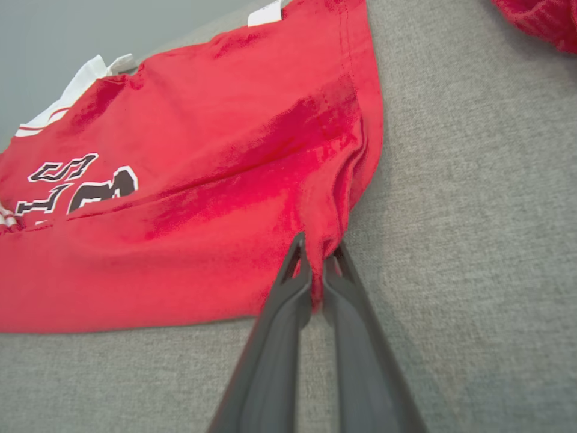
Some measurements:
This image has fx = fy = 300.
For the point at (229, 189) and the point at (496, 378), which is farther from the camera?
point at (229, 189)
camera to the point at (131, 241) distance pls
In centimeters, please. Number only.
15.5
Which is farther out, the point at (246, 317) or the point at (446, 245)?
point at (246, 317)
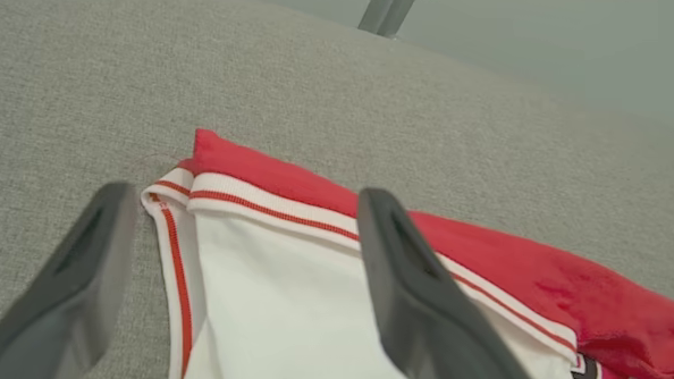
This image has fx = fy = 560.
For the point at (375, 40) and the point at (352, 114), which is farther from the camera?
point at (375, 40)
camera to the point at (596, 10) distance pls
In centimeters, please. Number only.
85.4
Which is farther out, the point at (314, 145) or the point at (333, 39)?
point at (333, 39)
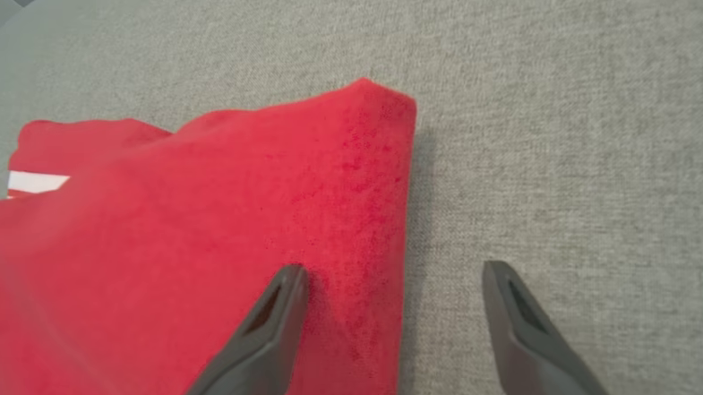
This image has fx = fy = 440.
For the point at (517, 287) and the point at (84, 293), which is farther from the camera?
point at (84, 293)
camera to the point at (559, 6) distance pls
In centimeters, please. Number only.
14.1
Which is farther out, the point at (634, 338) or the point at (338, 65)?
point at (338, 65)
